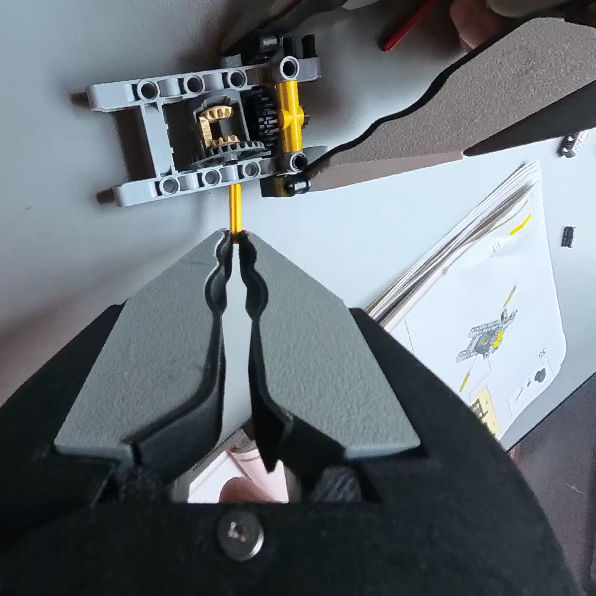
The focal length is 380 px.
1. I need to know which of the spot at pixel x=539, y=306 and the spot at pixel x=595, y=340 is farther from the camera.
a: the spot at pixel x=539, y=306 b: the spot at pixel x=595, y=340
b
2. How far away does the spot at pixel x=473, y=579 sit from the point where this was shot?
a: 53 mm b: 37 mm
a
3. If I drew a straight line from the spot at pixel x=539, y=306 to the spot at pixel x=129, y=357, how long would it be?
a: 334 mm b: 97 mm c: 180 mm
a
4. The spot at pixel x=473, y=579 from the spot at pixel x=149, y=311, distance?
a: 117 mm b: 75 mm
b
